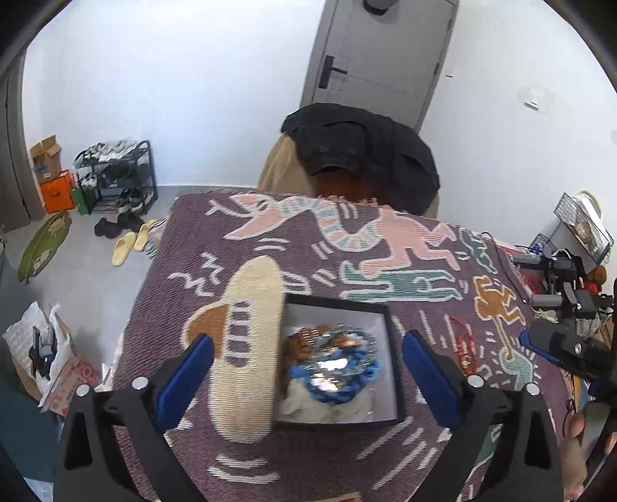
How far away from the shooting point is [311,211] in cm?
39.5

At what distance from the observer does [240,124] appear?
1.307 meters

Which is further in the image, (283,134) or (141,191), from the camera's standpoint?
(141,191)

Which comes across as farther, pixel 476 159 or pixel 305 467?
pixel 476 159

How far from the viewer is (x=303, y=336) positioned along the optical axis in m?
0.215

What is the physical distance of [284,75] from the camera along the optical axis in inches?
43.39

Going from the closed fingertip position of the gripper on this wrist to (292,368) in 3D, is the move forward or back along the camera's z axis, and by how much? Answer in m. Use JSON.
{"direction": "forward", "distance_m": 0.060}

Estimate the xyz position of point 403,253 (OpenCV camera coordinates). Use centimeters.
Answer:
(16.4, -2.0, 38.9)

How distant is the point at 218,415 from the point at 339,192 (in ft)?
1.723

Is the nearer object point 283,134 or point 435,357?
point 435,357

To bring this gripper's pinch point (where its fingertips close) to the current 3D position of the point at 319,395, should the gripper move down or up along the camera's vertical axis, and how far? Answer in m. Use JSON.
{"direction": "down", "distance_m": 0.073}

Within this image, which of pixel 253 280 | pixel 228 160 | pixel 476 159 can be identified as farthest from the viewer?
pixel 228 160

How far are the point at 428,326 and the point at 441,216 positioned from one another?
1254 millimetres

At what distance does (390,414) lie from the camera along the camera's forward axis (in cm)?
16.2

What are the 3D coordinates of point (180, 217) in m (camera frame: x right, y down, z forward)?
(-0.199, -0.074, 0.326)

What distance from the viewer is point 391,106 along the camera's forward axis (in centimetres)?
129.9

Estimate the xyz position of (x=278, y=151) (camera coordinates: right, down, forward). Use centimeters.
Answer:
(-7.7, -28.4, 54.4)

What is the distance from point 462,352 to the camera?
266 mm

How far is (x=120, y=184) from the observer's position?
3.916 feet

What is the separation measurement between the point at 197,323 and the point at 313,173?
40.5 centimetres

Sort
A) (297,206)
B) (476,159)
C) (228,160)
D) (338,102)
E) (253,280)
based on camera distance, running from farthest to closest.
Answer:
(228,160)
(338,102)
(476,159)
(297,206)
(253,280)

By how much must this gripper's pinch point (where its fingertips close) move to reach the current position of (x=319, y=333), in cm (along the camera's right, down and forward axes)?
(1.0, 3.2, 9.2)

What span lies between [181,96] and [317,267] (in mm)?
1544

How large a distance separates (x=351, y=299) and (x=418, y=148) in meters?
0.548

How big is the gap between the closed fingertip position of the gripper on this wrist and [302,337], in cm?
9.1

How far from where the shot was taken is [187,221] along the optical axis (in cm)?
32.6

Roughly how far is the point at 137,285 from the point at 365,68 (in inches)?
73.31
